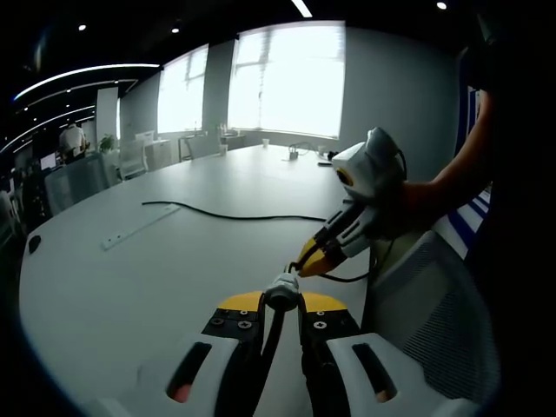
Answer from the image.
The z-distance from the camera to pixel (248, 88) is 2563 millimeters.
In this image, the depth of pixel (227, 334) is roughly 66 millimeters.
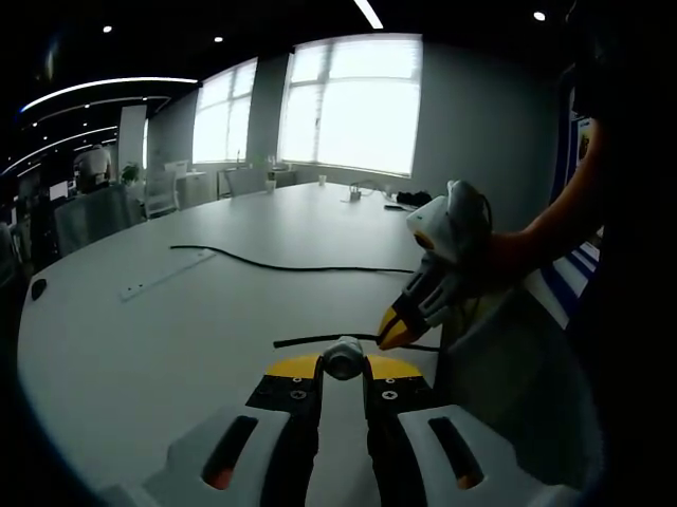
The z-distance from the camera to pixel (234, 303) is 382 millimeters.
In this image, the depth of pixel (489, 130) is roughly 1701 millimeters.
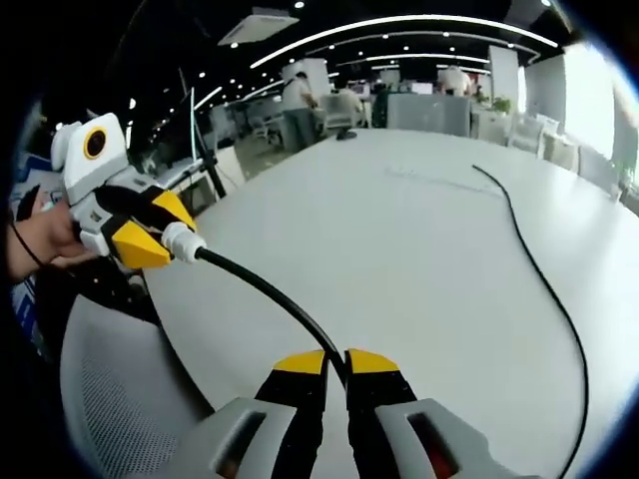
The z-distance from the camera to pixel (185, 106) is 420 millimeters.
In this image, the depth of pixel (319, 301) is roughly 252 millimeters.
